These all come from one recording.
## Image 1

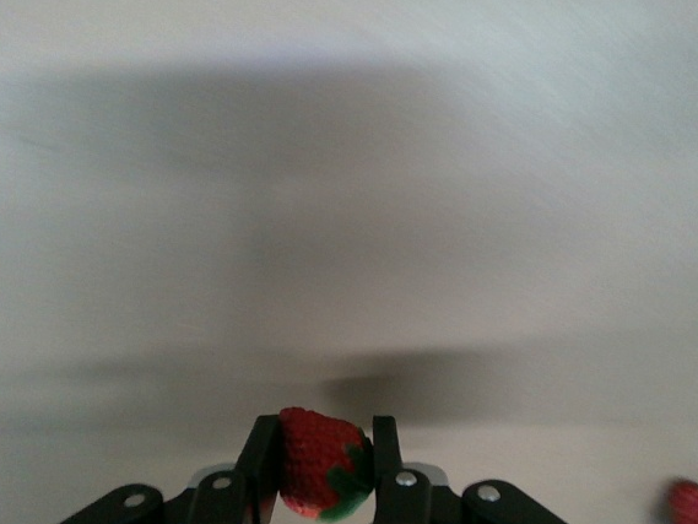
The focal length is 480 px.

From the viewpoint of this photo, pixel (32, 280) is 16.9 cm away.
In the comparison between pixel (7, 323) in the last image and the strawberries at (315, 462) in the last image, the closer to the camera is the strawberries at (315, 462) in the last image.
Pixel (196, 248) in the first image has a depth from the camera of 16.1 cm.
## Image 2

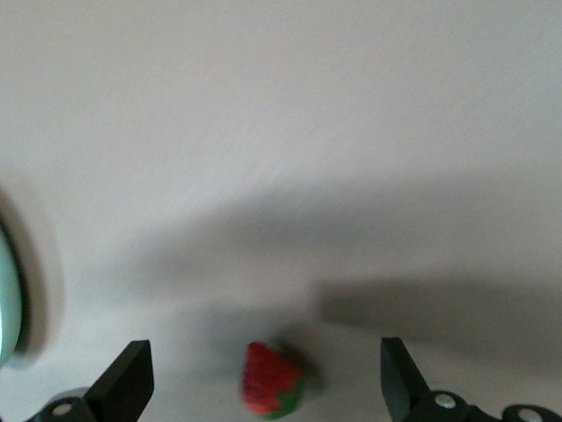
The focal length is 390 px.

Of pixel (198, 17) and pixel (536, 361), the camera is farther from pixel (198, 17).
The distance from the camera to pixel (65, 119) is 27.2 cm.
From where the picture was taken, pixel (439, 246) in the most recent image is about 16.0 cm away.
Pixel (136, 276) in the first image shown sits 16.6 cm from the camera.
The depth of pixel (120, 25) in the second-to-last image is 13.9 cm.
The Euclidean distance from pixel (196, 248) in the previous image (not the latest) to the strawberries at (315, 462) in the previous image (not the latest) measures 7.9 cm.
